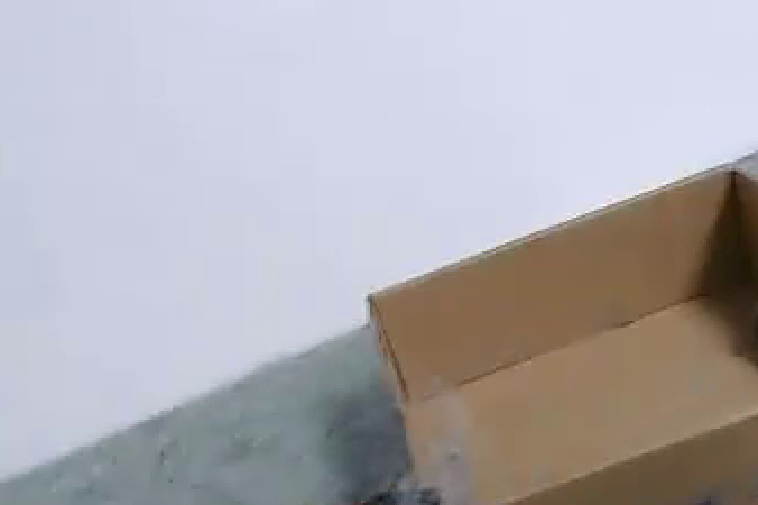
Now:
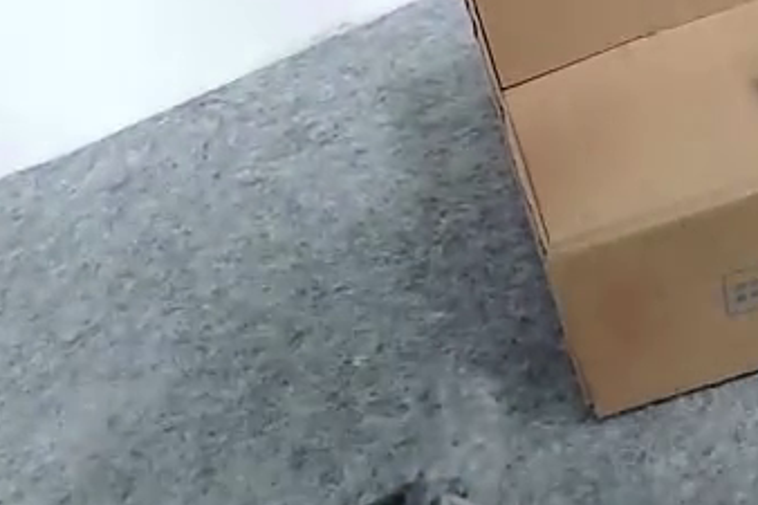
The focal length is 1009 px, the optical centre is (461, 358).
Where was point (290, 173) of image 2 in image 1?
[235, 477]
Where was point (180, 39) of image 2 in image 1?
[143, 369]
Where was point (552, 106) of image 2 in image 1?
[452, 415]
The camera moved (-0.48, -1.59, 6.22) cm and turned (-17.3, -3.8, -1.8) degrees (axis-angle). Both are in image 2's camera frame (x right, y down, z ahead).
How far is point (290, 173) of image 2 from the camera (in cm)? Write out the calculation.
In image 1: (235, 477)
Lens distortion: small
Corrected for the turn = (235, 477) rotated by (17.3, 3.8, 1.8) degrees = (304, 164)
Shift in x = 304 - 290 = 14 px
Pixels from centre = 304 - 461 = -157 px
Depth = (focal length * move right - pixels from centre * move ahead) / shift = (1009 * (-0.48) - (-157) * 6.22) / 14 = (-484.32 - (-976.54)) / 14 = 492.22 / 14 = 35.2 cm
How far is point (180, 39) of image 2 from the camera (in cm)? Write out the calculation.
In image 1: (143, 369)
Lens distortion: small
Corrected for the turn = (143, 369) rotated by (17.3, 3.8, 1.8) degrees = (208, 49)
Shift in x = 208 - 180 = 28 px
Pixels from centre = 208 - 461 = -253 px
Depth = (focal length * move right - pixels from centre * move ahead) / shift = (1009 * (-0.48) - (-253) * 6.22) / 28 = (-484.32 - (-1573.66)) / 28 = 1089.34 / 28 = 38.9 cm
